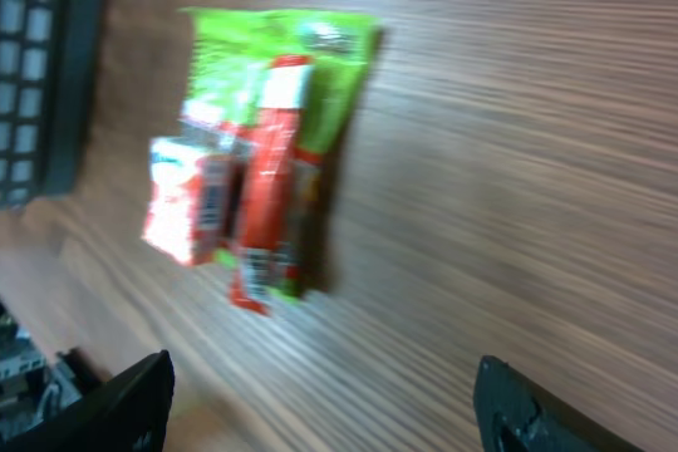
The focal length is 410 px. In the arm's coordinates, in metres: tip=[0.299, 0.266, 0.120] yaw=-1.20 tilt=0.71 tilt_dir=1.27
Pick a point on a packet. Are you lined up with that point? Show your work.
Packet: at (190, 168)
Where the gripper would land if it went straight down: (472, 292)
Error right in the image ≈ -0.150 m
Error up in the image ≈ 0.067 m
Image right, in the arm's axes = (cos(yaw), sin(yaw)) = (cos(-1.20), sin(-1.20)) = (0.362, -0.932)
Image up, in the arm's axes = (-sin(yaw), cos(yaw)) = (0.932, 0.362)
Move = error right · image right + error up · image up = -0.150 · (0.362, -0.932) + 0.067 · (0.932, 0.362) = (0.008, 0.164) m
New position = tip + move = (0.299, 0.266) + (0.008, 0.164) = (0.307, 0.430) m
Length of the move = √(0.008² + 0.164²) = 0.164 m
Lined up (within 0.02 m)? 0.164 ≥ 0.02, so no
